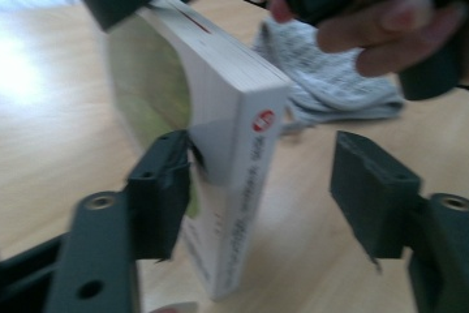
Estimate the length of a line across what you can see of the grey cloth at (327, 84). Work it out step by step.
Real span ≈ 17.5 cm
Opposite edges: (253, 47), (389, 116)
Span in pixels = √((389 − 253)² + (116 − 47)²) = 153 px
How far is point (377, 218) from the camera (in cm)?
7.6
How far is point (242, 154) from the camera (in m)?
0.083
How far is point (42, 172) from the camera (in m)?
0.194
